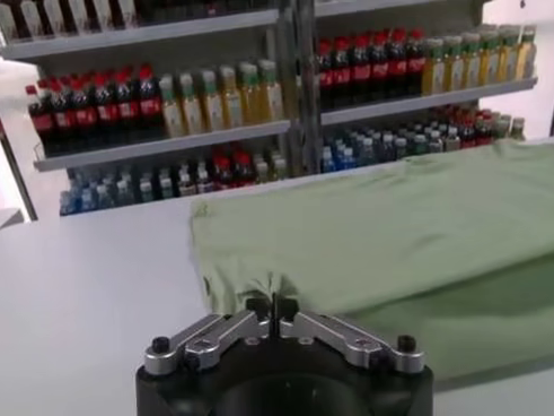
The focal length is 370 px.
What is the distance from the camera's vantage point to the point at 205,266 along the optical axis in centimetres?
34.7

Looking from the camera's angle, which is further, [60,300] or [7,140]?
[7,140]

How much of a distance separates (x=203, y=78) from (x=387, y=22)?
0.86m

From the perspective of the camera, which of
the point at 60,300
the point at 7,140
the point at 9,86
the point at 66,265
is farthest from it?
the point at 9,86

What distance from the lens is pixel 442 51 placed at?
1.39 m

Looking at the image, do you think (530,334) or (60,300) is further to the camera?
(60,300)

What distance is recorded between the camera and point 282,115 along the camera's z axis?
133.5 cm

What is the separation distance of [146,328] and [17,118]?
1.69 metres

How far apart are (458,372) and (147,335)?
22.4 centimetres

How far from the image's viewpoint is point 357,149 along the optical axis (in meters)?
1.48

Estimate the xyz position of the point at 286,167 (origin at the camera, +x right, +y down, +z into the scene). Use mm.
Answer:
(30, -151, 1412)

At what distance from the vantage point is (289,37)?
120.9 cm

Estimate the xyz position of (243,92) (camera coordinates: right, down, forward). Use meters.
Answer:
(-0.122, -0.406, 1.302)

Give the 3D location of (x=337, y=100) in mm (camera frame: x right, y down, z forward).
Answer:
(221, -396, 1386)

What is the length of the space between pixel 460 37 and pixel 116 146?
128.6cm

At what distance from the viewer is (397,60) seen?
1370 millimetres

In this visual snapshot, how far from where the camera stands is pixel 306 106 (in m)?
1.25

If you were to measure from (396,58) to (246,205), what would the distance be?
1.14 m

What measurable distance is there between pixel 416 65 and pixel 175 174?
0.99 metres

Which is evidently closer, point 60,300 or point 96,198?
point 60,300

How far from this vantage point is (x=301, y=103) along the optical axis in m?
1.25

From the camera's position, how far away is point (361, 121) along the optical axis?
1637 millimetres

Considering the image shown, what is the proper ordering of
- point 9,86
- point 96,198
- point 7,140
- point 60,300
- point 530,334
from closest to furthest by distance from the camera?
point 530,334 → point 60,300 → point 7,140 → point 96,198 → point 9,86
